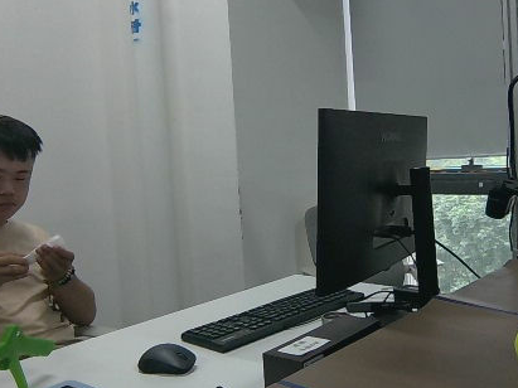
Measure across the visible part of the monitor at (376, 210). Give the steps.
True span ≈ 31.4 cm
Opposite edges: (376, 112), (376, 273)
Span in the image = 273 - 112 = 161 px
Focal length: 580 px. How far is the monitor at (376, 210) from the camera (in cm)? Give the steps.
Depth = focal length * true span / span in the image = 580 * 31.4 / 161 = 113.1 cm
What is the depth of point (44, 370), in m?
1.067
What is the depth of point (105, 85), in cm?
258.3
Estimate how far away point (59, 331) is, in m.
1.424
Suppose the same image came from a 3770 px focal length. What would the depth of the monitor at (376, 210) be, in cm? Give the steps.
Depth = focal length * true span / span in the image = 3770 * 31.4 / 161 = 735.3 cm
